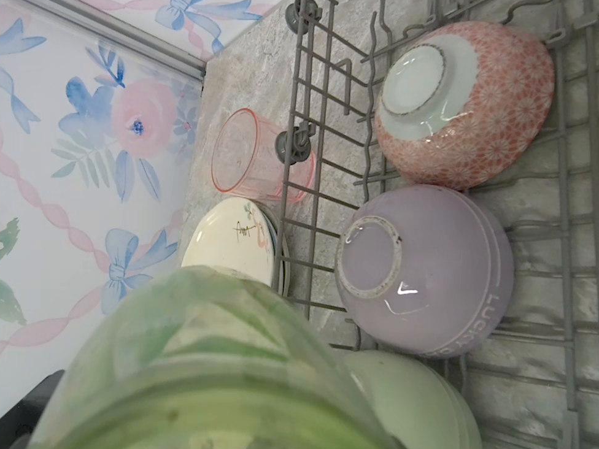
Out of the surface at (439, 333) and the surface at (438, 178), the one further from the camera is the surface at (438, 178).
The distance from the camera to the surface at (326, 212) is 43.7 centimetres.
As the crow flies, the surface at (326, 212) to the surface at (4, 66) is 55.1 centimetres.
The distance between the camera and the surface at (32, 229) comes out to 58.0 centimetres.
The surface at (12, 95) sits 57.2 centimetres from the camera.
